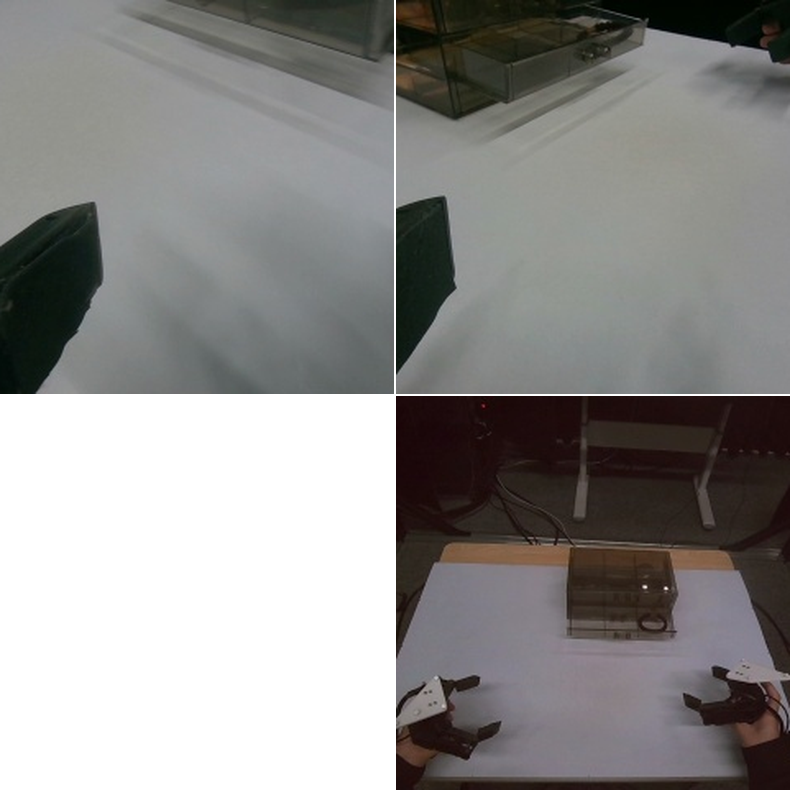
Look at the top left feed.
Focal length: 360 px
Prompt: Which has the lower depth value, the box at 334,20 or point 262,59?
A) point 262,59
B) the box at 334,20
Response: B) the box at 334,20

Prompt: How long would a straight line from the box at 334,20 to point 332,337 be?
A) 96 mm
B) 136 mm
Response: B) 136 mm

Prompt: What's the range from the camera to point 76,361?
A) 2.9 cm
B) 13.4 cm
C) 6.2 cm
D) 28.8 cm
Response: B) 13.4 cm

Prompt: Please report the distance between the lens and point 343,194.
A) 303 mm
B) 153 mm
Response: B) 153 mm

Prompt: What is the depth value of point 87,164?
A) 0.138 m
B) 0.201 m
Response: B) 0.201 m

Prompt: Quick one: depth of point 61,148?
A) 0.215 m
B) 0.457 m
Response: A) 0.215 m

